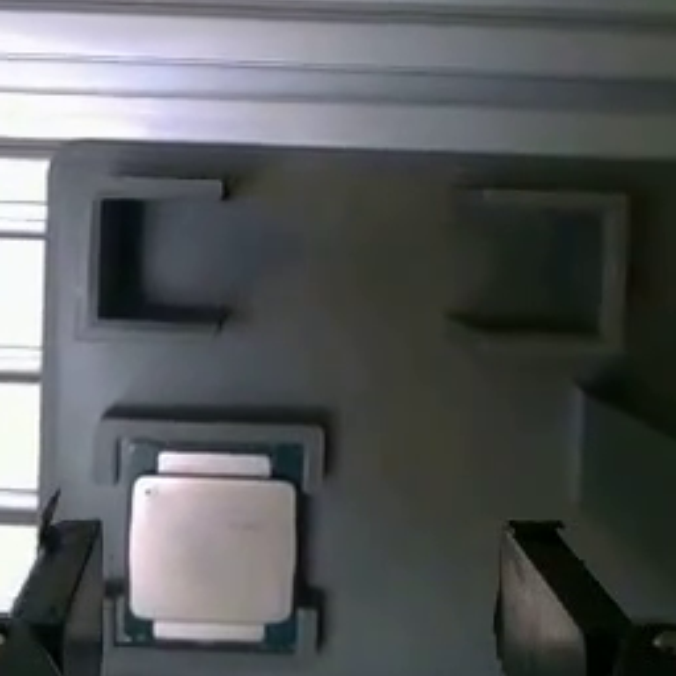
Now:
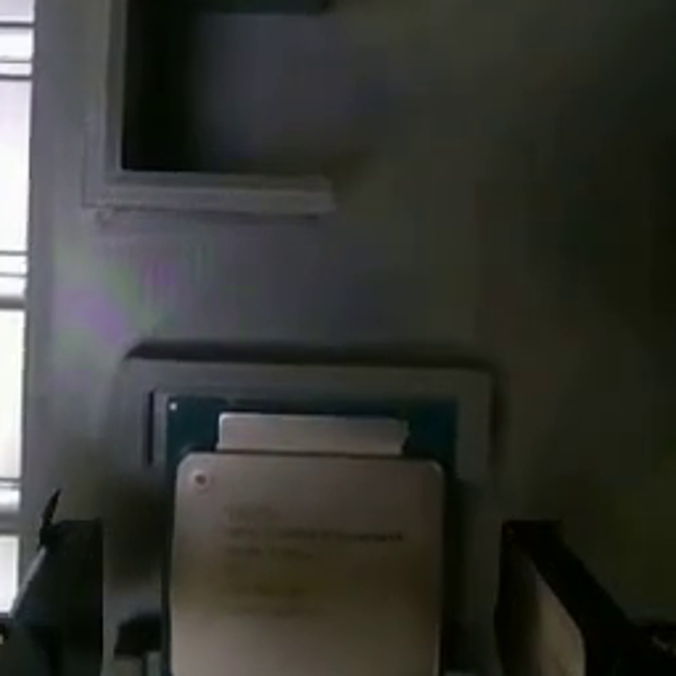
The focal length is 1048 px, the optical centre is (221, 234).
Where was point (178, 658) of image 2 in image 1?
[134, 600]
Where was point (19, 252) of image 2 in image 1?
[37, 348]
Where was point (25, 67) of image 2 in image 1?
[41, 229]
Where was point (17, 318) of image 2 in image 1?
[35, 389]
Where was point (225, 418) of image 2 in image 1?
[163, 455]
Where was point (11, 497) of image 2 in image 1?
[32, 502]
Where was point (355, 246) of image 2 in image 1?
[245, 346]
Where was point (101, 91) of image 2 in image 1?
[86, 275]
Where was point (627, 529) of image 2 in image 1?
[416, 522]
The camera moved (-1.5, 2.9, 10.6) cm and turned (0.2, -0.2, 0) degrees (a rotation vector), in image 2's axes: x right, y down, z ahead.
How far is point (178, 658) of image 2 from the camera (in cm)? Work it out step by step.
In image 1: (134, 600)
Lens distortion: small
With the camera's turn undone = (134, 600) rotated by (-0.2, 0.2, 0) degrees = (138, 604)
Disparity in y = 604 − 658 = -54 px
Pixels from centre = 604 − 234 = 370 px
Depth = (focal length × move down − pixels from centre × move ahead) ÷ disparity = (1048 × 2.9 − 370 × 10.6) ÷ (-54) = (3039.2 − 3922) ÷ (-54) = -882.8 ÷ (-54) = 16.3 cm
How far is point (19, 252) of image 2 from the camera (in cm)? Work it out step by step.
In image 1: (37, 348)
Lens distortion: small
With the camera's turn undone = (37, 348) rotated by (-0.2, 0.2, 0) degrees = (41, 352)
Disparity in y = 352 − 252 = 100 px
Pixels from centre = 352 − 234 = 118 px
Depth = (focal length × move down − pixels from centre × move ahead) ÷ disparity = (1048 × 2.9 − 118 × 10.6) ÷ 100 = (3039.2 − 1250.8) ÷ 100 = 1788.4 ÷ 100 = 17.9 cm
